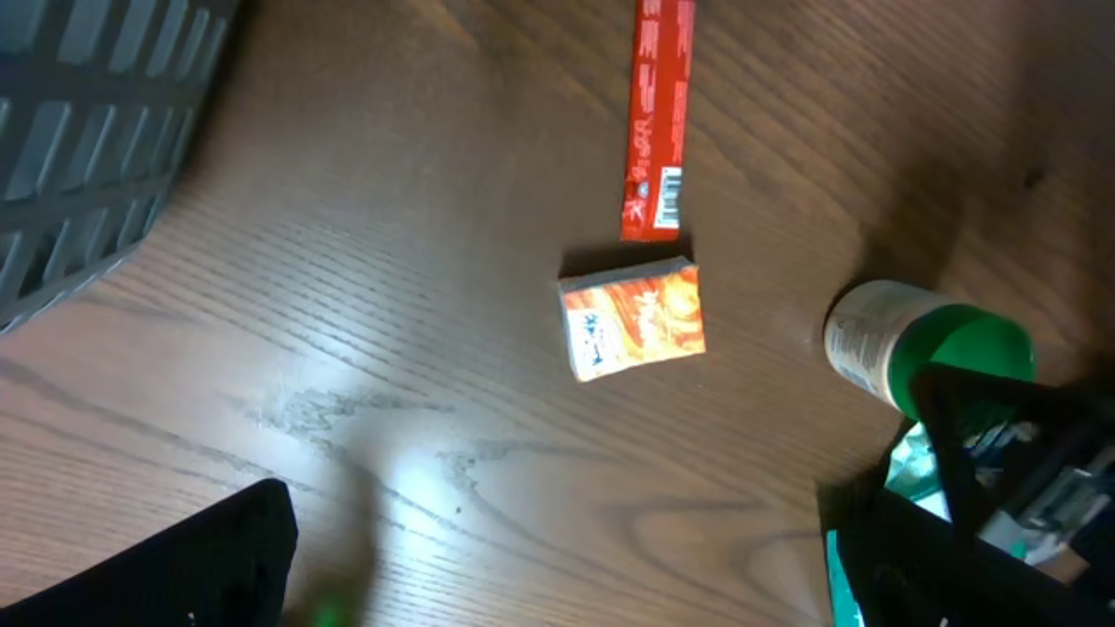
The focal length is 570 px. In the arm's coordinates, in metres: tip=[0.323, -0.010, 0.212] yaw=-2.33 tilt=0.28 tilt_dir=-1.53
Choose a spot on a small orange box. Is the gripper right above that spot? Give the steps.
Small orange box: pixel (633, 307)
Spot straight below the gripper: (477, 273)
Error right in the picture: about 0.078 m
Error up in the picture: about -0.014 m
Picture right, in the arm's axes = (cos(yaw), sin(yaw)) = (cos(-2.33), sin(-2.33)) = (-0.688, -0.725)
Picture up, in the arm's axes = (-sin(yaw), cos(yaw)) = (0.725, -0.688)
Move = error right * picture right + error up * picture up = 0.078 * (-0.688, -0.725) + (-0.014) * (0.725, -0.688) = (-0.064, -0.047) m
New position = tip + move = (0.323, -0.010) + (-0.064, -0.047) = (0.259, -0.057) m
Length of the move = sqrt((-0.064)^2 + (-0.047)^2) = 0.079 m
Lined up (within 0.02 m)? 0.079 >= 0.02, so no
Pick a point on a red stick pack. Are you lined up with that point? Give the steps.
Red stick pack: pixel (664, 32)
Spot straight below the gripper: (477, 273)
Error right in the picture: about 0.094 m
Error up in the picture: about 0.123 m
Picture right, in the arm's axes = (cos(yaw), sin(yaw)) = (cos(-2.33), sin(-2.33)) = (-0.688, -0.725)
Picture up, in the arm's axes = (-sin(yaw), cos(yaw)) = (0.725, -0.688)
Move = error right * picture right + error up * picture up = 0.094 * (-0.688, -0.725) + 0.123 * (0.725, -0.688) = (0.025, -0.153) m
New position = tip + move = (0.323, -0.010) + (0.025, -0.153) = (0.348, -0.163) m
Length of the move = sqrt(0.025^2 + (-0.153)^2) = 0.155 m
Lined up (within 0.02 m)? 0.155 >= 0.02, so no
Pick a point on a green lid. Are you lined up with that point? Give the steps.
Green lid: pixel (966, 338)
Spot straight below the gripper: (477, 273)
Error right in the picture: about 0.229 m
Error up in the picture: about -0.021 m
Picture right, in the arm's axes = (cos(yaw), sin(yaw)) = (cos(-2.33), sin(-2.33)) = (-0.688, -0.725)
Picture up, in the arm's axes = (-sin(yaw), cos(yaw)) = (0.725, -0.688)
Move = error right * picture right + error up * picture up = 0.229 * (-0.688, -0.725) + (-0.021) * (0.725, -0.688) = (-0.173, -0.152) m
New position = tip + move = (0.323, -0.010) + (-0.173, -0.152) = (0.150, -0.162) m
Length of the move = sqrt((-0.173)^2 + (-0.152)^2) = 0.230 m
Lined up (within 0.02 m)? 0.230 >= 0.02, so no
